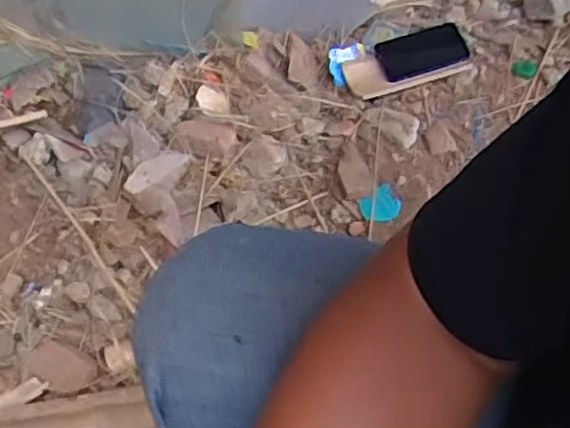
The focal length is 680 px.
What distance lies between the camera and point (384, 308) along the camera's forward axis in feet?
1.152

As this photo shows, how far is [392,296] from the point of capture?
352mm

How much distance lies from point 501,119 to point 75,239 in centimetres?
64.6

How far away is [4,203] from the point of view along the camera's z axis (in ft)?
3.200

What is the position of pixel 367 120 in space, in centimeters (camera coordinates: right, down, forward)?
(12.6, -14.3, 103.0)

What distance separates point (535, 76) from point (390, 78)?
0.235 metres

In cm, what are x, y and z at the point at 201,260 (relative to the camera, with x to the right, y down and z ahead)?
(-5.3, 3.0, 43.8)

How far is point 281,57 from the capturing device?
1.070 metres

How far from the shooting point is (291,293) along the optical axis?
424 millimetres

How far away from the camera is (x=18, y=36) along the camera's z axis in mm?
1051

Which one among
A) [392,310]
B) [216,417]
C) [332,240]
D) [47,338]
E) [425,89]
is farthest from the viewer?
[425,89]

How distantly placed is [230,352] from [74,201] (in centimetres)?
60.0

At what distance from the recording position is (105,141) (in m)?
1.005

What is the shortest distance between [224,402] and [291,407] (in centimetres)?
7.5

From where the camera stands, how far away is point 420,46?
1070 millimetres

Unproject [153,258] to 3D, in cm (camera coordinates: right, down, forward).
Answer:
(-16.5, 5.7, 86.2)

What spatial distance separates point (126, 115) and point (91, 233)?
228 mm

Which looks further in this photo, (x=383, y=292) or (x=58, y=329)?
(x=58, y=329)

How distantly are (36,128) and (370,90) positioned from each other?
1.653 feet

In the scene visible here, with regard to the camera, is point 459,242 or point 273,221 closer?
point 459,242

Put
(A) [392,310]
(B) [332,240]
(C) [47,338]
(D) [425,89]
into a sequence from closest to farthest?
(A) [392,310]
(B) [332,240]
(C) [47,338]
(D) [425,89]

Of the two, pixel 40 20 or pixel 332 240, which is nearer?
pixel 332 240

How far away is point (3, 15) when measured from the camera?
1.069 metres
